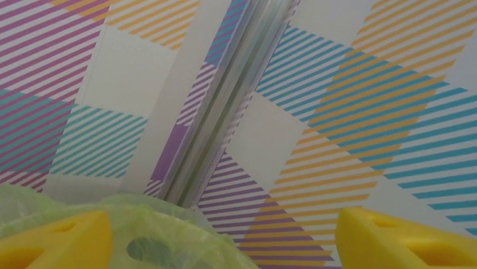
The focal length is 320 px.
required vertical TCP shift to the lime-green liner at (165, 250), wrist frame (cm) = 17.6 down
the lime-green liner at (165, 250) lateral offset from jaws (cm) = 5.1 left
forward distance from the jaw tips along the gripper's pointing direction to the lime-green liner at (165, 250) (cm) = 13.5
